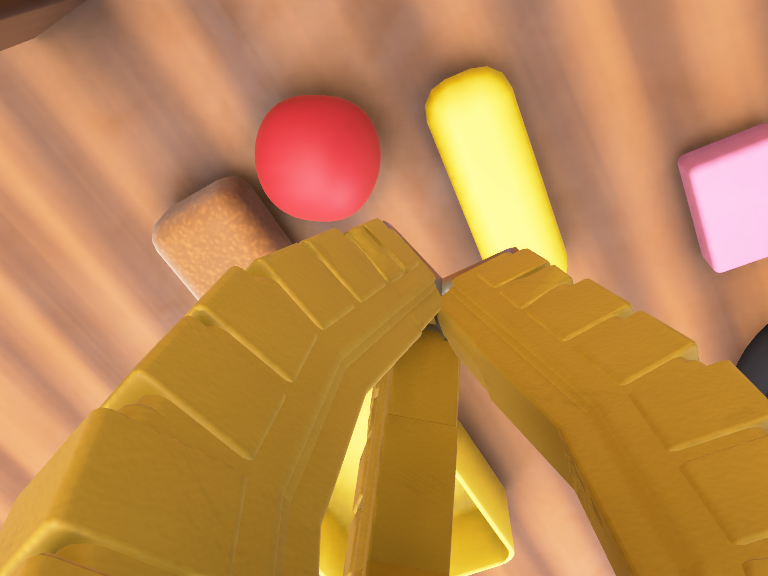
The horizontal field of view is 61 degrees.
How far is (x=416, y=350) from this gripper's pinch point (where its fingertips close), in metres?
0.011

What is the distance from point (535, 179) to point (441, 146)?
39 millimetres

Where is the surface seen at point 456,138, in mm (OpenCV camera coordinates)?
(27, -56, 244)

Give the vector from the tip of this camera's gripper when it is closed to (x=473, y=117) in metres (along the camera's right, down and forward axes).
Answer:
(0.023, -0.067, 0.104)

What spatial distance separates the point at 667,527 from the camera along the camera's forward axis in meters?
0.070

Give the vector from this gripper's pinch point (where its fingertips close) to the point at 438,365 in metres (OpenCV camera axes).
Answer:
(0.001, 0.010, -0.008)

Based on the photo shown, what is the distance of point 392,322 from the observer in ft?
0.340

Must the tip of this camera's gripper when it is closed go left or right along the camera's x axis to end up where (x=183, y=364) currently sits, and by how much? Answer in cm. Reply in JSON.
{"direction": "left", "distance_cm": 2.9}

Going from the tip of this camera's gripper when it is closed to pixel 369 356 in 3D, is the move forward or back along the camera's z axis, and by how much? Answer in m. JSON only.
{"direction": "back", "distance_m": 0.043}

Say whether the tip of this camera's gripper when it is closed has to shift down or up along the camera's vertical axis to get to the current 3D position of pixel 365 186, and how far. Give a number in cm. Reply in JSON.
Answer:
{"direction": "up", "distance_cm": 4.2}

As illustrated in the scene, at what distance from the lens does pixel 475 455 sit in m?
0.342

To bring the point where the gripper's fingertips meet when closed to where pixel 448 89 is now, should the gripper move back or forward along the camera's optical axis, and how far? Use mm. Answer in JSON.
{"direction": "forward", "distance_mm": 104}

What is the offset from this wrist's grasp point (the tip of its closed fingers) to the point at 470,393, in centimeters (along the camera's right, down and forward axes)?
(3.5, 5.0, 20.3)

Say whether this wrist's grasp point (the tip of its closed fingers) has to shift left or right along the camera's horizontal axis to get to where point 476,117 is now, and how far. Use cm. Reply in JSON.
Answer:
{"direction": "right", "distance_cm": 2.4}

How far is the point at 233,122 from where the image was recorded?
0.887 ft

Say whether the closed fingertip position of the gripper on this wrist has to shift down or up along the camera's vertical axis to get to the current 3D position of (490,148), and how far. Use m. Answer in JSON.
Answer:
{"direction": "up", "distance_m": 0.056}

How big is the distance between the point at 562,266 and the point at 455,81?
8.8 cm

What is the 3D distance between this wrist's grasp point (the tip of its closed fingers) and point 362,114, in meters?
0.130

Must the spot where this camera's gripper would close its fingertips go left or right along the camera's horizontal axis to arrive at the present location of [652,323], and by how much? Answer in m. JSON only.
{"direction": "right", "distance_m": 0.030}

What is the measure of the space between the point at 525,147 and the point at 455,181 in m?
0.029
